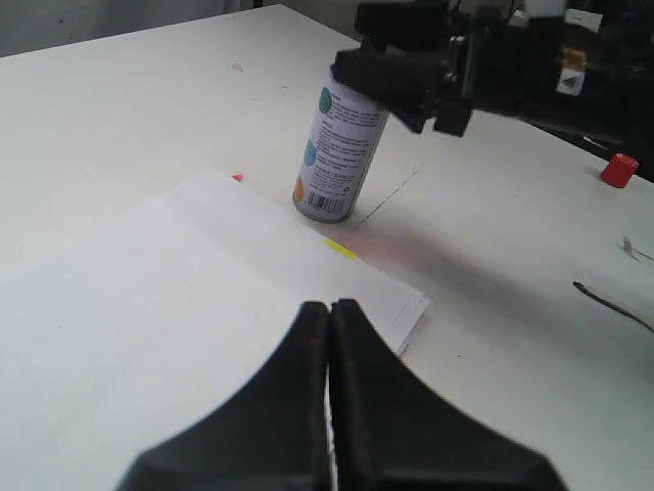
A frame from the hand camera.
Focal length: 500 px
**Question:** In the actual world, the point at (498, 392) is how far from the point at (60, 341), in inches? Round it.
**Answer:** They're about 11 in apart.

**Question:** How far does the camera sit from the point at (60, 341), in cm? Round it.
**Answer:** Close to 30 cm.

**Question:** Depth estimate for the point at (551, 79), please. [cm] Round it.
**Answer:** 31 cm.

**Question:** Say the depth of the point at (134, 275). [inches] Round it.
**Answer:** 14 in or so.

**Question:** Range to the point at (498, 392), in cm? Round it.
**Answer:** Estimated at 36 cm.

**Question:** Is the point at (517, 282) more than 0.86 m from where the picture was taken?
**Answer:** No

